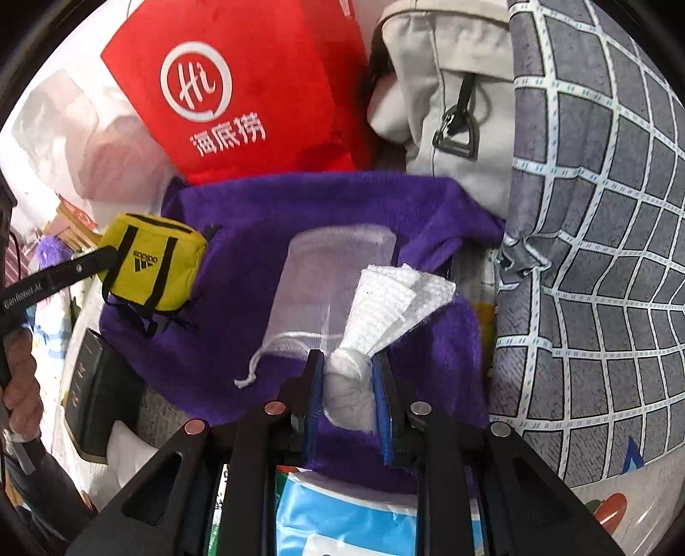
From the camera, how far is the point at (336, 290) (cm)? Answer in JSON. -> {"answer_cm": 17.9}
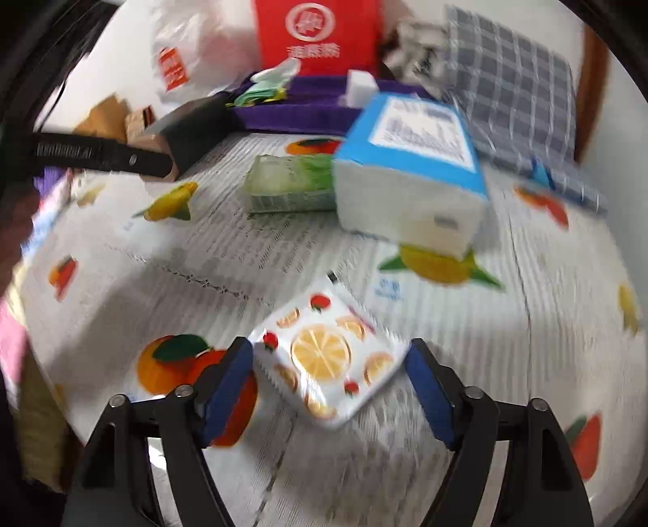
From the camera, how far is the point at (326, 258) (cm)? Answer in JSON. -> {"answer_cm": 15.5}
